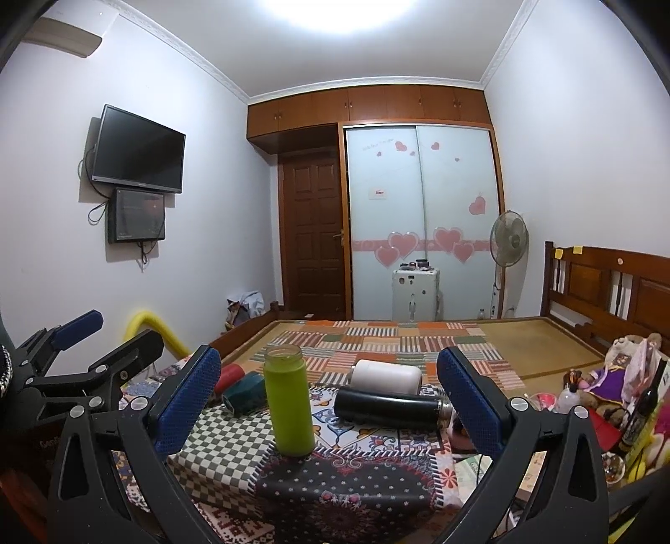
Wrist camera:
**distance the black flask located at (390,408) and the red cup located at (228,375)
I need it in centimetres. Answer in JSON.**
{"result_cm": 35.4}

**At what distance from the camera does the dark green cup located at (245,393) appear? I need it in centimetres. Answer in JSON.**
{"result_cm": 45.1}

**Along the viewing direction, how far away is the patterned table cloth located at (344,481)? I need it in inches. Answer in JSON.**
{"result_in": 10.9}

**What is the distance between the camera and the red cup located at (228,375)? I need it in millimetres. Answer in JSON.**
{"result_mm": 524}

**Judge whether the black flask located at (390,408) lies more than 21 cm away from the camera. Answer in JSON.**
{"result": true}

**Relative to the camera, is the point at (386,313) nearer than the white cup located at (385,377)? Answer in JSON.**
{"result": false}

